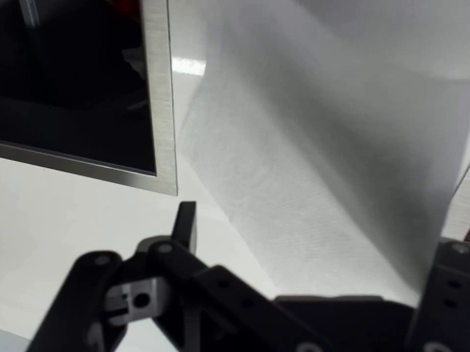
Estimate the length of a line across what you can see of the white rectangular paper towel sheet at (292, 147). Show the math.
Physical size ≈ 16.9 cm
Opposite edges: (185, 121), (453, 187)
Apparent size = √((453 - 185)² + (187 - 121)²) = 276 px
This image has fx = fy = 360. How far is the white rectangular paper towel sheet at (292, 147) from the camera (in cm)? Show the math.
Depth = focal length × physical size / apparent size = 360 × 16.9 / 276 = 22.0 cm
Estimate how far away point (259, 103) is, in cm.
22.0
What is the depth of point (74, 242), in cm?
36.9
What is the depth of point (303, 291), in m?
0.297
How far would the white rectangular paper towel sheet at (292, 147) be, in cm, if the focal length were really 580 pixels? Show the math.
Depth = focal length × physical size / apparent size = 580 × 16.9 / 276 = 35.5 cm
